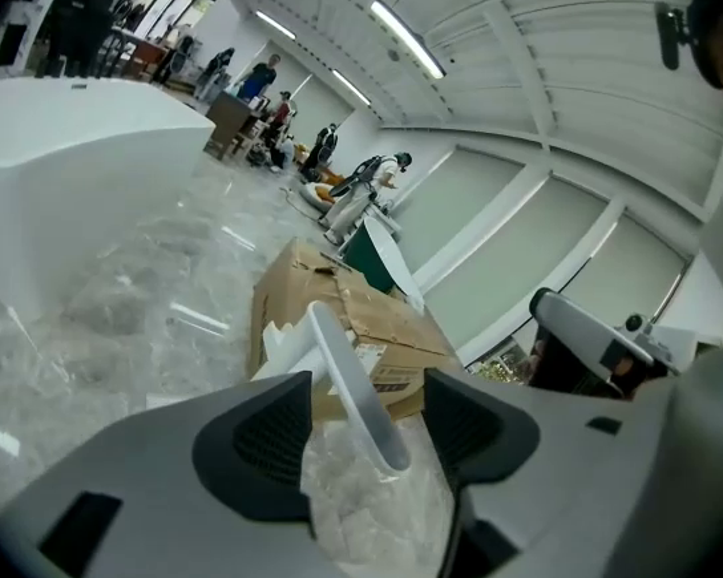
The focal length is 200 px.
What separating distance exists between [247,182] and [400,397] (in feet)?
8.809

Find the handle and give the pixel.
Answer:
(356, 388)

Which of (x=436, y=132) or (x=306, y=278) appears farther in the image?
(x=436, y=132)

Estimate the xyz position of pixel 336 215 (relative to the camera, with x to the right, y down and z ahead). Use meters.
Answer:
(-0.362, -1.071, 2.814)

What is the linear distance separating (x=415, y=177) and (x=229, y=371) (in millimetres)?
3501

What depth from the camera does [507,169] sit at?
6.445 feet

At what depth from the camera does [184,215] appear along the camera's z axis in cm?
105.8

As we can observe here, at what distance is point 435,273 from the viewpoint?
2067 mm

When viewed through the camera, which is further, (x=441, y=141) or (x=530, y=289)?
(x=441, y=141)

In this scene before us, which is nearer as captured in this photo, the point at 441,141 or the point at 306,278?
the point at 306,278

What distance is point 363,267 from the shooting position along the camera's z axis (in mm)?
1915

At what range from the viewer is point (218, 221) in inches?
51.31

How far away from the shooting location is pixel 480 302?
1.723m

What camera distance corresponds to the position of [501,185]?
196.8 cm

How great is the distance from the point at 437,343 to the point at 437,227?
2.058 meters

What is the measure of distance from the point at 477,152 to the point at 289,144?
3.143 metres

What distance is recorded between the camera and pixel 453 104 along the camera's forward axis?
2291mm

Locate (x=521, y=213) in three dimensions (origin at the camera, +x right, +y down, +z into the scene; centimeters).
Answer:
(165.3, -76.1, 165.9)
